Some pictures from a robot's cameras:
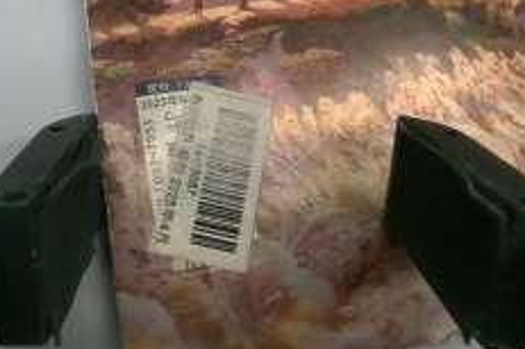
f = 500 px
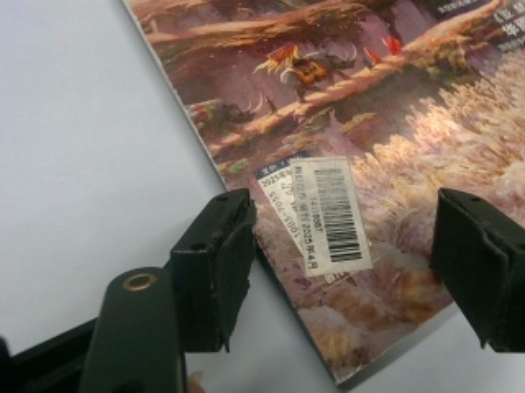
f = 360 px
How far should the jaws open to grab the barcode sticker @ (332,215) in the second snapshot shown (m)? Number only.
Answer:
0.017
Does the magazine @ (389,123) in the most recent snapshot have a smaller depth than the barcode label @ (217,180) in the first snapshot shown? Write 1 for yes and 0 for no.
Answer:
0
